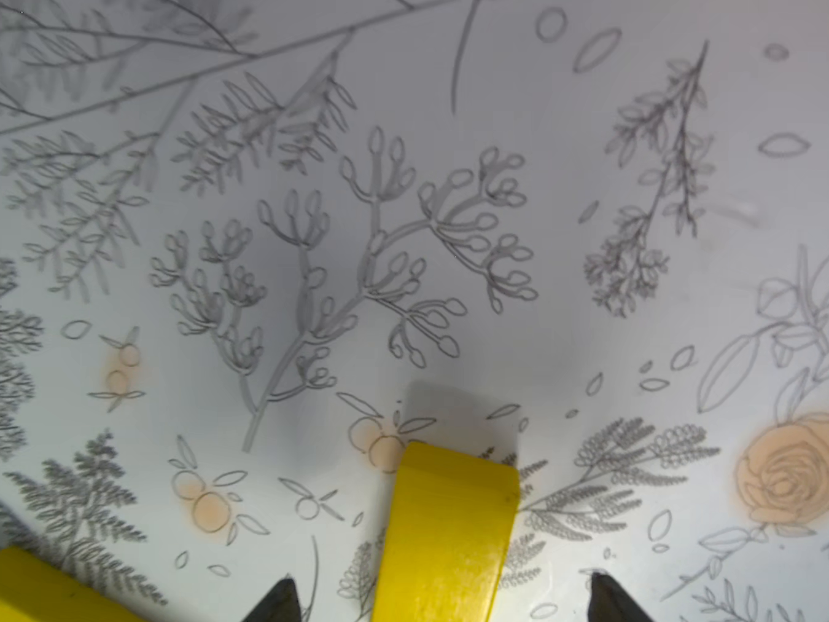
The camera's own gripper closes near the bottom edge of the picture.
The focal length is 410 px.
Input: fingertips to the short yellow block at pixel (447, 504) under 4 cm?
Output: Yep
